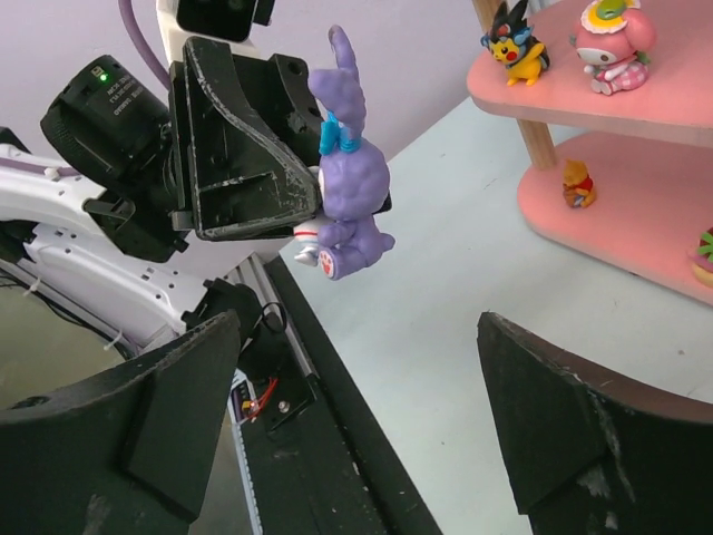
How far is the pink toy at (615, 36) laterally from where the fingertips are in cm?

Right: 16.0 centimeters.

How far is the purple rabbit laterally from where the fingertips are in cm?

Left: 0.6 centimeters.

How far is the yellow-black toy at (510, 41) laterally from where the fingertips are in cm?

Right: 11.8 centimeters.

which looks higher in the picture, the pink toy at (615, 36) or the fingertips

The pink toy at (615, 36).

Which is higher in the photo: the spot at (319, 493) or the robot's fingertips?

The robot's fingertips.

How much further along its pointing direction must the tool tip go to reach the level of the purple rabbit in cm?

3.5 centimeters.

